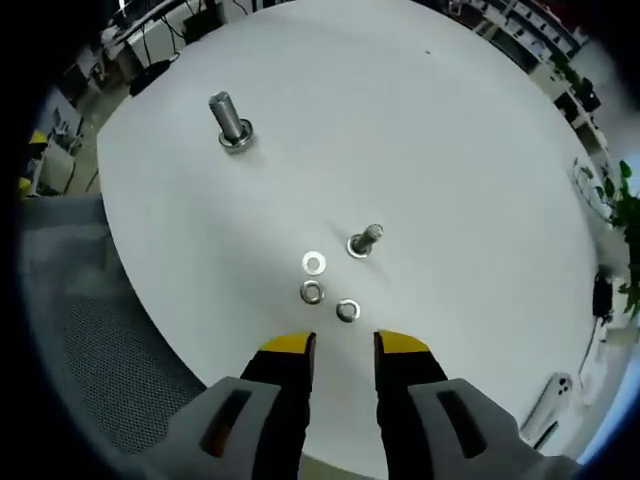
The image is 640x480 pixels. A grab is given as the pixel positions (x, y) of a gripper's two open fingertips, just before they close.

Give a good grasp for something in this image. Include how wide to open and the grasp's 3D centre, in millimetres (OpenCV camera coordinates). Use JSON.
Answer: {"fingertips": [[209, 132], [247, 109]], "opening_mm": 42, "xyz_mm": [-99, -109, 153]}

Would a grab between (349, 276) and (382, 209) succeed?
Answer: Yes

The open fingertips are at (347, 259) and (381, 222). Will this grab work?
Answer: Yes

